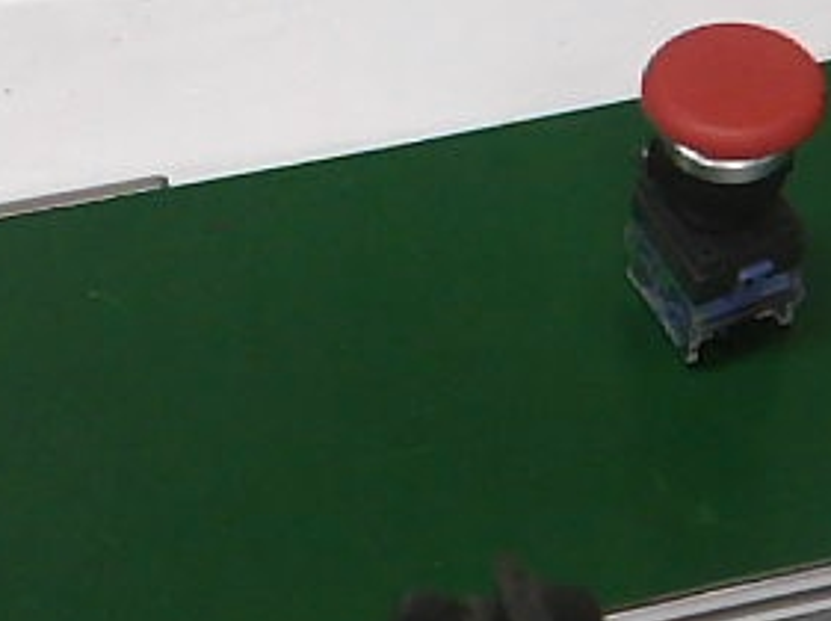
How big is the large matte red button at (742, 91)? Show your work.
Real span ≈ 3.7 cm
Endpoints: (643, 91), (823, 91)
Span in the image = 823 - 643 = 180 px
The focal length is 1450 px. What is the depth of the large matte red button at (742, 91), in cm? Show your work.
Distance from the camera = focal length × real span / span in the image = 1450 × 3.7 / 180 = 29.8 cm
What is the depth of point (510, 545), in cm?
32.3
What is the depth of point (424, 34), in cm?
52.2
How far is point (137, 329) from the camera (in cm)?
36.4
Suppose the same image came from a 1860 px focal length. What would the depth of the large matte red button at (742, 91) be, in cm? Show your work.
Distance from the camera = focal length × real span / span in the image = 1860 × 3.7 / 180 = 38.2 cm
